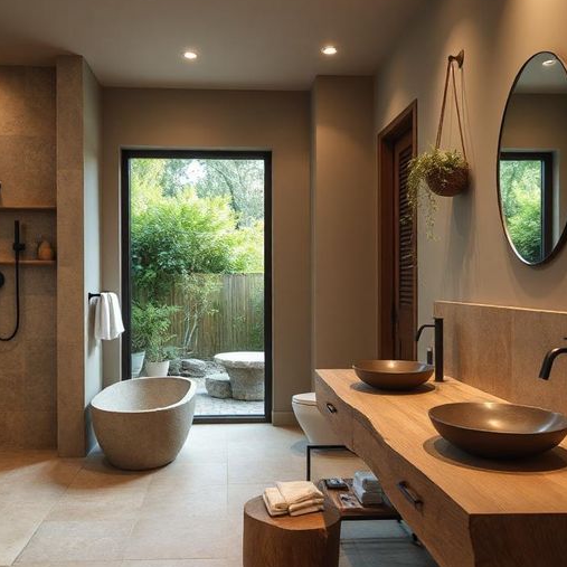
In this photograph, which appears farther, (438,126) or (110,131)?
(110,131)

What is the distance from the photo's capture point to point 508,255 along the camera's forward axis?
2.31 meters

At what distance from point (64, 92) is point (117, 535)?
10.0 feet

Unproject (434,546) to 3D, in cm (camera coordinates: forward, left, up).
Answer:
(122, -32, -56)

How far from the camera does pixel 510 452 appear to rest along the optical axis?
1.34 metres

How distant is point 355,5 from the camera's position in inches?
134

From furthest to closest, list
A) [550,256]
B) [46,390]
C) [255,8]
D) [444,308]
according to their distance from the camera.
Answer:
[46,390]
[255,8]
[444,308]
[550,256]

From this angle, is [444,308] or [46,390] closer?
[444,308]

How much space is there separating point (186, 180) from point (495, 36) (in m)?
3.06

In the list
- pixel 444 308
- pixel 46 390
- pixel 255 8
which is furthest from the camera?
pixel 46 390

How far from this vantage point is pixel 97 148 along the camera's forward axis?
460 cm

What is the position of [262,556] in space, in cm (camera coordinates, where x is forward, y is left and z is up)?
(201, 8, -98)

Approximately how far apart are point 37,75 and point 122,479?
304 centimetres

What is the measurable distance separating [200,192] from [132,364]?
160cm

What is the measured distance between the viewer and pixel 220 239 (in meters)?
4.98

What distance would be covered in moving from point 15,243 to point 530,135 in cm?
360

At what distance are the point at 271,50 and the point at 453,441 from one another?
3356 millimetres

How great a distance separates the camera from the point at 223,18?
3.54 metres

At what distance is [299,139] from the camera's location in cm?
494

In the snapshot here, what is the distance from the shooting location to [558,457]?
1433 mm

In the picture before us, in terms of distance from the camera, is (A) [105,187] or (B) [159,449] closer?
(B) [159,449]

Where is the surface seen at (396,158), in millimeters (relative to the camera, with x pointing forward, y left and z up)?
(4267, -826, 916)

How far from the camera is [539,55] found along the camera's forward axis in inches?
81.8
